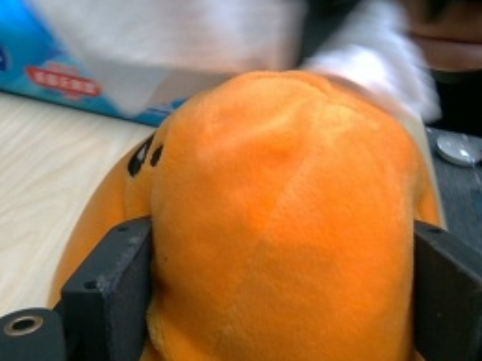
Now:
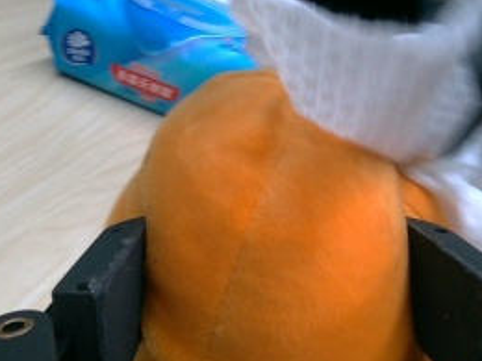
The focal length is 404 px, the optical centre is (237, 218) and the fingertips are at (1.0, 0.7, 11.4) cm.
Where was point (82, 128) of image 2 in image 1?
[7, 140]
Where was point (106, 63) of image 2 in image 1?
[21, 67]
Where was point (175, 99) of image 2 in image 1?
[100, 93]
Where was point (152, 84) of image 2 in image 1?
[73, 81]
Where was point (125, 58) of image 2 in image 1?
[38, 58]
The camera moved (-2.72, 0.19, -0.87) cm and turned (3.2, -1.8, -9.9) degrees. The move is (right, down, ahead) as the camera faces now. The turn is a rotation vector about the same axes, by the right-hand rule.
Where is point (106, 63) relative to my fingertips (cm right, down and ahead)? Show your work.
Match in image 1: (21, 67)
Lens distortion: small
With the camera's turn undone = (21, 67) rotated by (-3.2, 1.8, 9.9) degrees = (67, 62)
Shift in x = 67 - 106 = -39 px
Pixels from centre = 67 - 237 = -170 px
Depth = (focal length * move right - pixels from centre * move ahead) / shift = (404 * (-2.72) - (-170) * (-0.87)) / (-39) = (-1098.88 - 147.9) / (-39) = -1246.78 / (-39) = 32.0 cm
Right of the camera = (x - centre x) * depth / focal length = (106 - 237) * 32.0 / 404 = -10.4 cm
Down from the camera = (y - centre y) * depth / focal length = (63 - 218) * 32.0 / 404 = -12.3 cm
Offset = (right, down, depth) - fingertips = (-10.4, -12.3, 32.0) - (1.0, 0.7, 11.4) = (-11.4, -13.0, 20.6) cm
If I closed now, would that point be between the fingertips? no
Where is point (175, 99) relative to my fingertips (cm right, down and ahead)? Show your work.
Match in image 1: (100, 93)
Lens distortion: small
With the camera's turn undone = (100, 93) rotated by (-3.2, 1.8, 9.9) degrees = (137, 98)
Shift in x = 137 - 175 = -38 px
Pixels from centre = 137 - 237 = -100 px
Depth = (focal length * move right - pixels from centre * move ahead) / shift = (404 * (-2.72) - (-100) * (-0.87)) / (-38) = (-1098.88 - 87) / (-38) = -1185.88 / (-38) = 31.2 cm
Right of the camera = (x - centre x) * depth / focal length = (175 - 237) * 31.2 / 404 = -4.8 cm
Down from the camera = (y - centre y) * depth / focal length = (99 - 218) * 31.2 / 404 = -9.2 cm
Offset = (right, down, depth) - fingertips = (-4.8, -9.2, 31.2) - (1.0, 0.7, 11.4) = (-5.8, -9.9, 19.8) cm
If I closed now, would that point be between the fingertips? no
